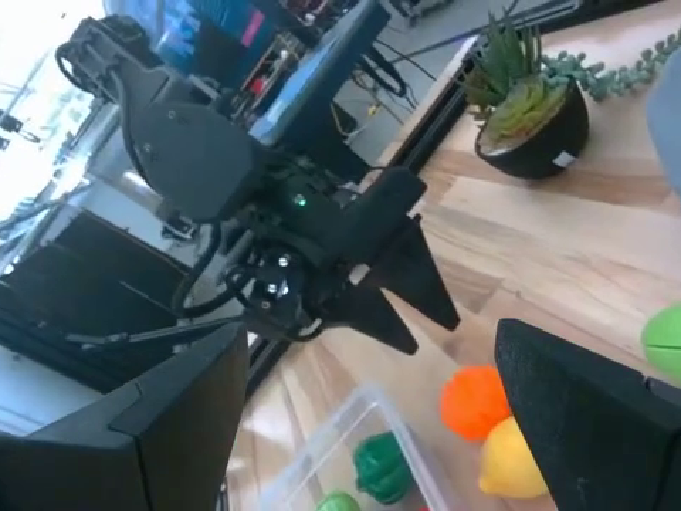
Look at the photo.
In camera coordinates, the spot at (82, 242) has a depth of 3.83 m.
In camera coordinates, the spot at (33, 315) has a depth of 0.59 m.
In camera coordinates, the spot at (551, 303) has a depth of 0.36 m.
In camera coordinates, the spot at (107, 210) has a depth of 4.22 m.
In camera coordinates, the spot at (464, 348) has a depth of 0.40 m.
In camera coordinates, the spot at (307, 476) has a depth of 0.38 m.
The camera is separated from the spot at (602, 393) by 0.07 m.
